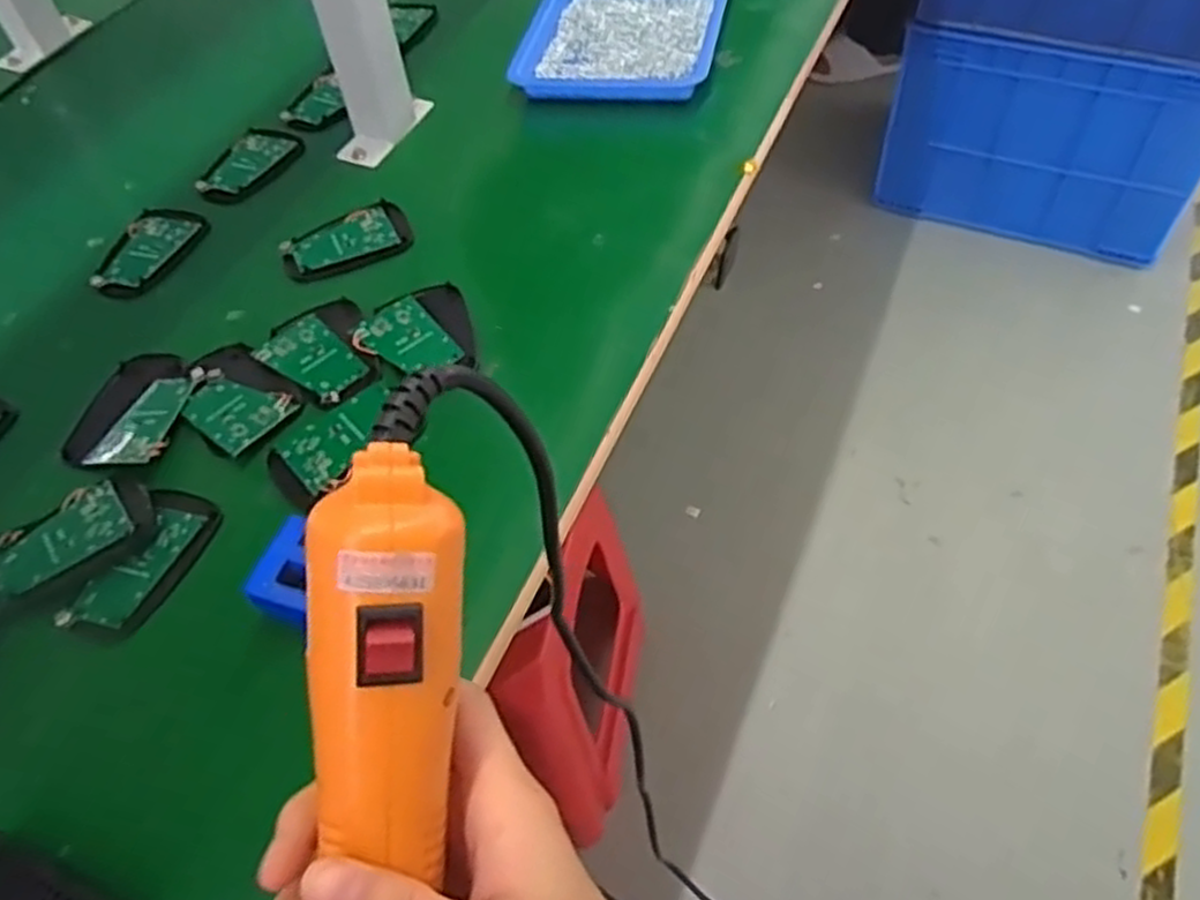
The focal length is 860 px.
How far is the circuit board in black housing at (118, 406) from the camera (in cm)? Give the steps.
Opposite edges: (170, 354), (93, 469)
Actual span ~ 9.3 cm
Span in pixels = sqrt((170 - 93)**2 + (469 - 354)**2) = 138 px
Depth = focal length * actual span / span in pixels = 860 * 9.3 / 138 = 58.0 cm
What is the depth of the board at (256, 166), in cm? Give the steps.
Opposite edges: (208, 199), (287, 132)
Actual span ~ 9.1 cm
Span in pixels = sqrt((287 - 208)**2 + (199 - 132)**2) = 104 px
Depth = focal length * actual span / span in pixels = 860 * 9.1 / 104 = 75.2 cm
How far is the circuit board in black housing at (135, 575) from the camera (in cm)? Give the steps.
Opposite edges: (197, 497), (92, 629)
Actual span ~ 9.8 cm
Span in pixels = sqrt((197 - 92)**2 + (629 - 497)**2) = 169 px
Depth = focal length * actual span / span in pixels = 860 * 9.8 / 169 = 49.9 cm
